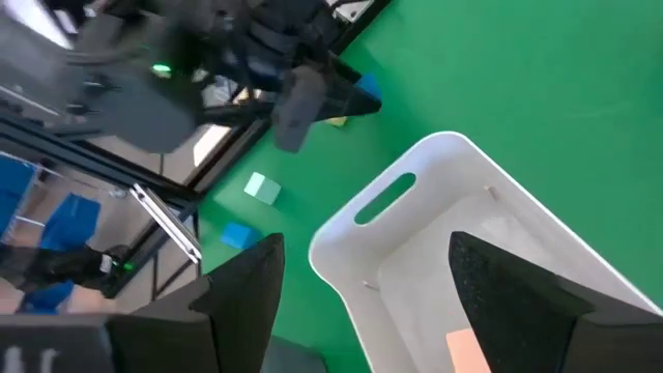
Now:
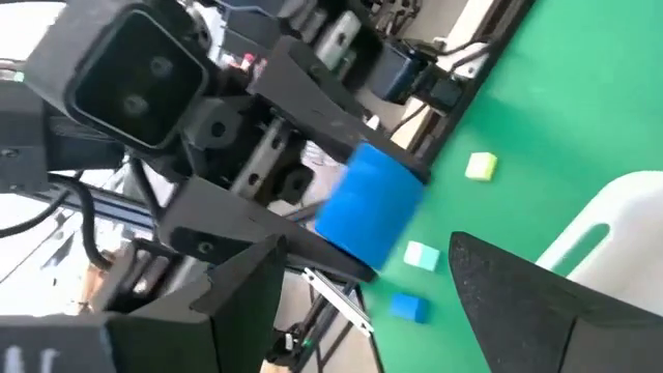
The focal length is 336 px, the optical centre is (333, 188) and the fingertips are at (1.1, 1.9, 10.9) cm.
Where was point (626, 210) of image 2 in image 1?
[430, 163]
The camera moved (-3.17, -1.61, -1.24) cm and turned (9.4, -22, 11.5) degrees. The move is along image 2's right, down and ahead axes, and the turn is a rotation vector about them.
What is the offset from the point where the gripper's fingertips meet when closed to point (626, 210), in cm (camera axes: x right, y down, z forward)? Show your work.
Same point in image 1: (430, 163)
Lens distortion: small, but the shift is too small to rely on once the turn is undone
Depth ≈ 19.8 cm
Right of the camera ≈ 17.5 cm
Down from the camera ≈ 1.3 cm
From the fingertips = (right, down, depth) − fingertips = (17.5, 1.3, 19.8) − (1.1, 1.9, 10.9) = (16.4, -0.6, 8.9) cm
Between the fingers? no
